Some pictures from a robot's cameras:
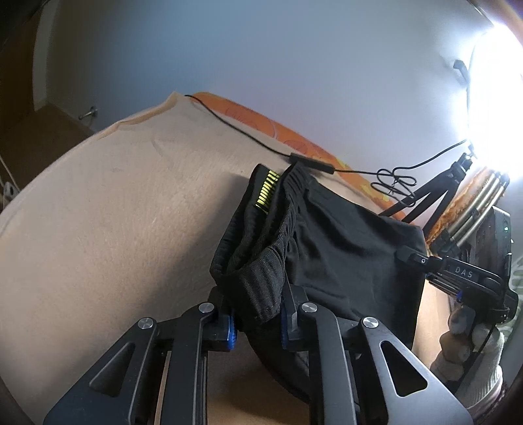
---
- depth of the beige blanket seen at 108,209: 12.9 centimetres
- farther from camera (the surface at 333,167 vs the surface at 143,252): the surface at 333,167
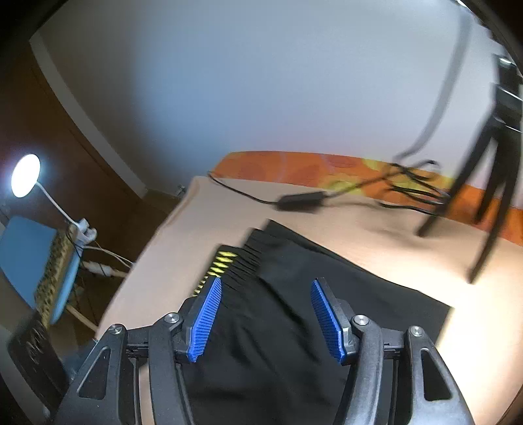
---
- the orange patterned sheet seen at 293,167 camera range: 33.4 centimetres
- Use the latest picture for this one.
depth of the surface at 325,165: 30.7 centimetres
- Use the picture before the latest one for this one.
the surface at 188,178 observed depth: 18.5 centimetres
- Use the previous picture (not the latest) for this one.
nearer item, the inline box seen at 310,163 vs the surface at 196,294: the surface at 196,294
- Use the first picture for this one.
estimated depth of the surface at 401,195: 28.1 centimetres
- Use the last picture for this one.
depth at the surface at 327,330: 8.0 centimetres
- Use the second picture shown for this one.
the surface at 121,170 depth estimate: 114.5 centimetres
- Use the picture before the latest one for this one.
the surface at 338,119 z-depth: 33.2 centimetres
